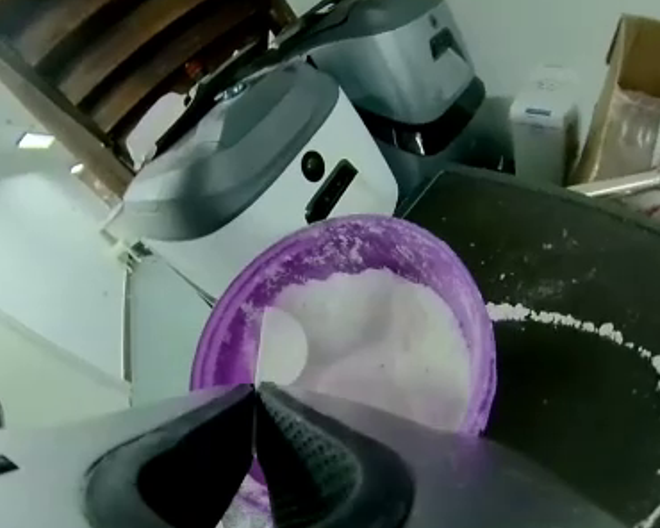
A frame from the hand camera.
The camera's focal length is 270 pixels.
Pixel (198,248) is how far from the camera? No need to be exact. Spell it out.
Answer: forty centimetres
Which has more distance from the camera: pixel (484,88) or pixel (22,321)?
Answer: pixel (22,321)
How far is pixel (22,321) from pixel (111,222)? No need to be exact. Spell it out.
Answer: two hundred seventy-four centimetres
Which is farther out, pixel (111,222) or pixel (165,68)?
Answer: pixel (111,222)
What distance is pixel (396,241) from the camera at? No need to be exact. Spell it out.
Answer: seventeen centimetres
What's the camera depth reading for pixel (93,248)? No need to be exact. Spell it out.
Answer: two hundred eighty centimetres
How much is the distance from pixel (484,88) to pixel (93,248)? No need to be exact. Spell it out.
Answer: four hundred thirty-four centimetres
